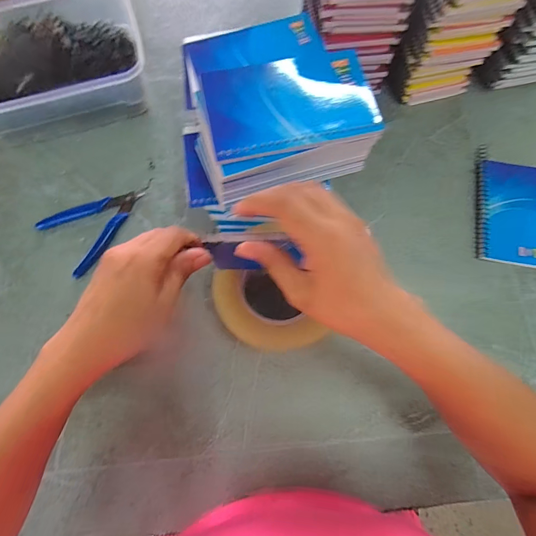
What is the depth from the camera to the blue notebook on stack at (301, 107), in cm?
26.3
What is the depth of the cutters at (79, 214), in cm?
39.4
